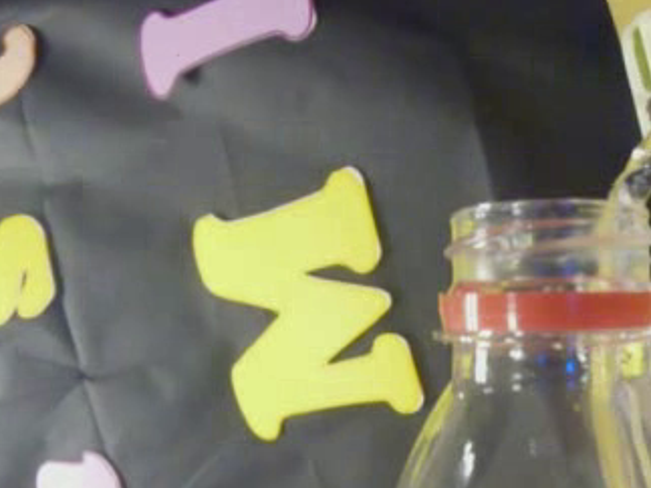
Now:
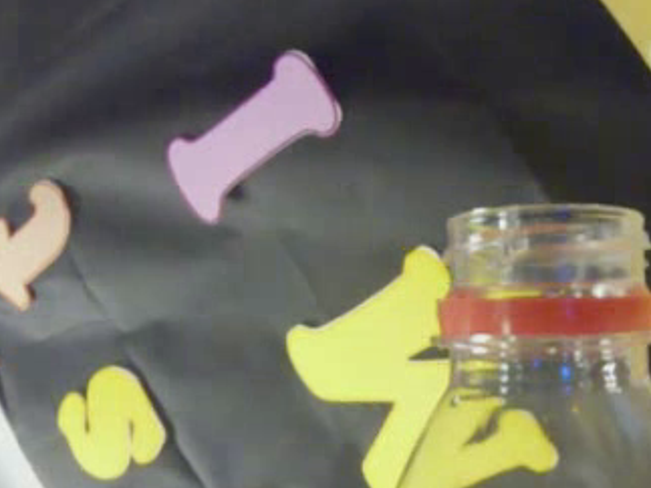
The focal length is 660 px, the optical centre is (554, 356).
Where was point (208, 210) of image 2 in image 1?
[161, 86]
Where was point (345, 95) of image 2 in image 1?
[325, 7]
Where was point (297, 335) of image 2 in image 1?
[206, 224]
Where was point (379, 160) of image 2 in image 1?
[337, 75]
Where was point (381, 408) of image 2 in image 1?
[265, 315]
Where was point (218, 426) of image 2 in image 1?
[107, 297]
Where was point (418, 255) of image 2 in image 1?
[344, 174]
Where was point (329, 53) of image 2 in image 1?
out of view
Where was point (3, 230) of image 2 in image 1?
out of view
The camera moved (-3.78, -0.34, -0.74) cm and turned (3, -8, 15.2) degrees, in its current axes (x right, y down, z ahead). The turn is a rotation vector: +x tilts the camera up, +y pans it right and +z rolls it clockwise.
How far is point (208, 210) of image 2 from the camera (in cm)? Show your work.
In image 1: (161, 86)
Lens distortion: too large to triangulate
Estimated depth ≈ 87.0 cm
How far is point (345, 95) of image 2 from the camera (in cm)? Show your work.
In image 1: (325, 7)
Lens distortion: too large to triangulate
Estimated depth ≈ 80.3 cm
